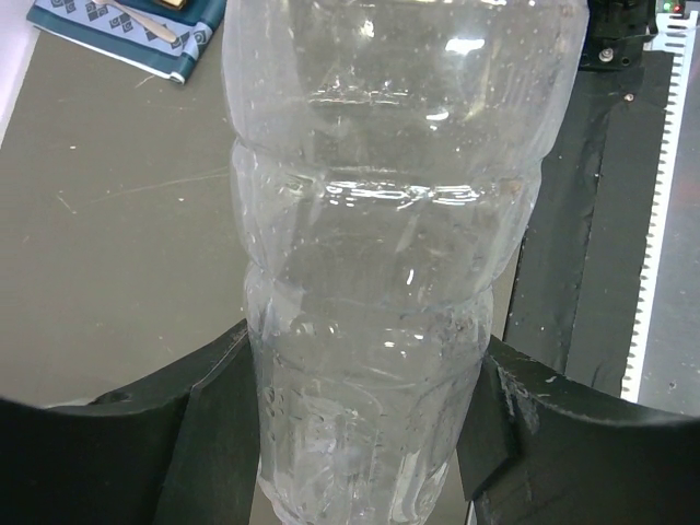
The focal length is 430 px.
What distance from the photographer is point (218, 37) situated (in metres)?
0.555

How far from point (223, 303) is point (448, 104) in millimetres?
464

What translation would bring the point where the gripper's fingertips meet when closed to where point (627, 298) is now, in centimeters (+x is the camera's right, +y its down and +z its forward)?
(26.5, 1.5, 26.5)

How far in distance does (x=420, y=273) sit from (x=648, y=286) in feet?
1.432

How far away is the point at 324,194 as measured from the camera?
70mm

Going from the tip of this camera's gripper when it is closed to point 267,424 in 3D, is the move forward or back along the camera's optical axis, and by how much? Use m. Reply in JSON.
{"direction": "back", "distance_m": 0.044}

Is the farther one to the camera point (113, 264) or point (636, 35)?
point (113, 264)

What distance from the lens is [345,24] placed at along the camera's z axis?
0.068 m

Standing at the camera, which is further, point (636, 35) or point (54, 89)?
point (54, 89)

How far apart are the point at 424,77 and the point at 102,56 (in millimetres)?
682

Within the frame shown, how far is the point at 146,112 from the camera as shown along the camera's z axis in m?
0.558

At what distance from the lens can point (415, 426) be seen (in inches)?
3.58

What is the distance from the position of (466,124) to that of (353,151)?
19 mm

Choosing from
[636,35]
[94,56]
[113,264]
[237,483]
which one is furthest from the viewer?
[94,56]

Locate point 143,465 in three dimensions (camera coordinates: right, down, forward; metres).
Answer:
(-0.030, 0.029, 0.060)

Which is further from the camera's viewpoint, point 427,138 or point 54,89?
point 54,89

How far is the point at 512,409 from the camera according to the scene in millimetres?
81

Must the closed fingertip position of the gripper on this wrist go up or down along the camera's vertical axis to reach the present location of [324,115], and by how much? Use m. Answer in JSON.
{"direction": "up", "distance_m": 0.043}

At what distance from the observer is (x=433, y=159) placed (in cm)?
7.0

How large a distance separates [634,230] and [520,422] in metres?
0.431

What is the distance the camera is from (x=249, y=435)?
0.114 m

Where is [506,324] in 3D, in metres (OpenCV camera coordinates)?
(0.155, 0.063, 0.436)

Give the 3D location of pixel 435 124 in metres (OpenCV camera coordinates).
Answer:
(0.013, -0.023, 0.070)

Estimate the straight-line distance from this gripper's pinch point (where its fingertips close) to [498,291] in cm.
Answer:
32.9

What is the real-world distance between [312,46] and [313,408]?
0.070 m

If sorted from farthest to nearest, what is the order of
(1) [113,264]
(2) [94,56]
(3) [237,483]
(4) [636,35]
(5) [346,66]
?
(2) [94,56] > (1) [113,264] > (4) [636,35] > (3) [237,483] > (5) [346,66]

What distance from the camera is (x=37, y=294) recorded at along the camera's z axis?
1.787ft
